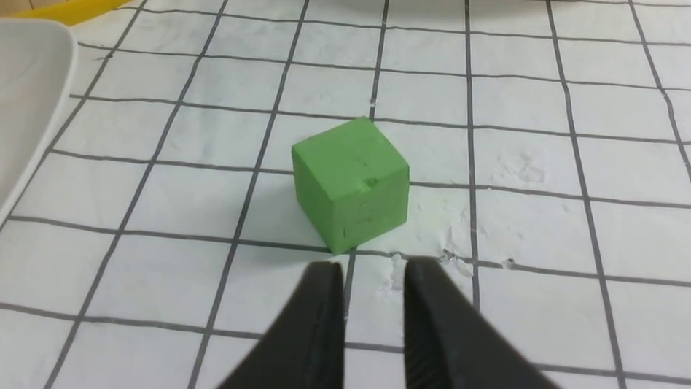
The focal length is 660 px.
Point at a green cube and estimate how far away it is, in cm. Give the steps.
Position in the image: (352, 182)
Edges: (327, 130), (378, 235)
Size in pixels = sqrt((378 - 327)^2 + (235 - 130)^2) = 117 px
Real size ≈ 4.8 cm
Distance = focal length * real size / size in pixels = 660 * 4.8 / 117 = 27.1 cm
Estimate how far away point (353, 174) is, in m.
0.254
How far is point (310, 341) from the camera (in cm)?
8.6
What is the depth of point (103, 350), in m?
0.241
